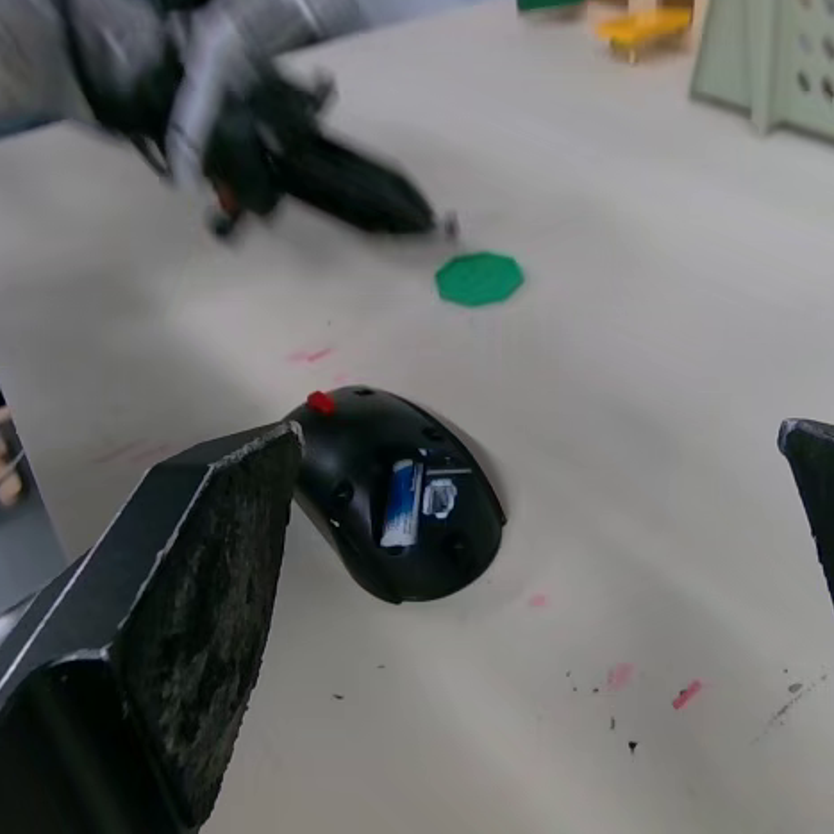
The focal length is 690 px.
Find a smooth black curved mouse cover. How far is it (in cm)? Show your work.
Location: (404, 502)
Opposite edges: (327, 535), (459, 440)
Size in pixels = √((459 - 327)² + (535 - 440)²) = 163 px
Actual size ≈ 5.9 cm
Distance = focal length × actual size / size in pixels = 690 × 5.9 / 163 = 25.0 cm
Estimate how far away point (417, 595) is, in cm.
23.3
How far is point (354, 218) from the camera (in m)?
0.345
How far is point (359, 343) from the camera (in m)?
0.348
